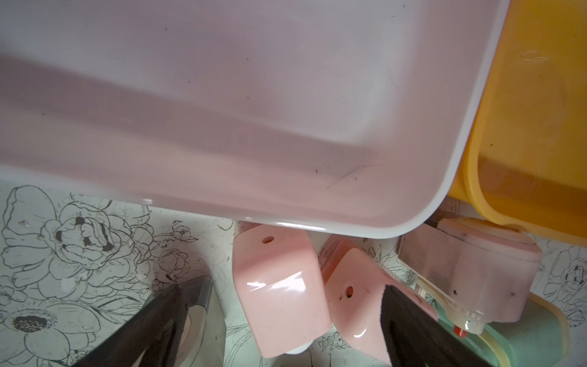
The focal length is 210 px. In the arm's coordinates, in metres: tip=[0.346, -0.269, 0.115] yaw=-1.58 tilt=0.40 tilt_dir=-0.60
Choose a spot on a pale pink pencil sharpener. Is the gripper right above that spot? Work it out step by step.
Pale pink pencil sharpener: at (276, 268)
Where the gripper would land: (273, 265)
Offset right in the image ≈ 0.001 m
Offset up in the image ≈ -0.002 m
Image right, in the arm's axes = (cos(yaw), sin(yaw)) = (cos(-1.58), sin(-1.58)) = (-0.009, -1.000)
Image up, in the arm's axes = (-sin(yaw), cos(yaw)) = (1.000, -0.009)
Move = offset right × image right + offset up × image up = 0.001 × (-0.009, -1.000) + (-0.002) × (1.000, -0.009) = (-0.002, -0.001) m
Target = tip + move = (0.346, -0.269) + (-0.002, -0.001) = (0.344, -0.270) m
Distance to move = √((-0.002)² + (-0.001)²) = 0.002 m
Lined up (within 0.02 m)? 0.002 < 0.02, so yes
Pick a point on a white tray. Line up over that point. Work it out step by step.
White tray: at (282, 112)
Where the gripper would land: (273, 265)
Offset right in the image ≈ 0.021 m
Offset up in the image ≈ 0.092 m
Image right, in the arm's axes = (cos(yaw), sin(yaw)) = (cos(-1.58), sin(-1.58)) = (-0.009, -1.000)
Image up, in the arm's axes = (-sin(yaw), cos(yaw)) = (1.000, -0.009)
Move = offset right × image right + offset up × image up = 0.021 × (-0.009, -1.000) + 0.092 × (1.000, -0.009) = (0.092, -0.022) m
Target = tip + move = (0.346, -0.269) + (0.092, -0.022) = (0.438, -0.291) m
Distance to move = √(0.092² + (-0.022)²) = 0.095 m
Lined up before the move (within 0.02 m)? 0.095 ≥ 0.02, so no
